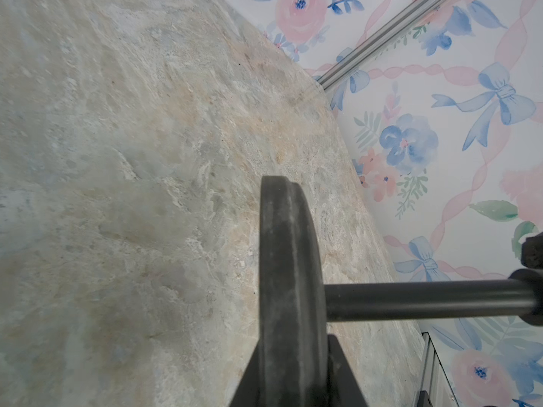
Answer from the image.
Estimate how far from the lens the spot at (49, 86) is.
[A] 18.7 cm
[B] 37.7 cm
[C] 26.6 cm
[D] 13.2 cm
A

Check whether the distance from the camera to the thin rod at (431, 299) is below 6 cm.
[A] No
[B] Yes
A

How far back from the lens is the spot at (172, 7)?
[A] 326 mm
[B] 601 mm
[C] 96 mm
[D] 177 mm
A

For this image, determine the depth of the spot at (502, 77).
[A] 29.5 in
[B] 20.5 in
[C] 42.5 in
B

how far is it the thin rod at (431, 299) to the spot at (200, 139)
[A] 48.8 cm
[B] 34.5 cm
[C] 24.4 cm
C

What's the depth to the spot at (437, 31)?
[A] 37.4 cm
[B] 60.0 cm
B

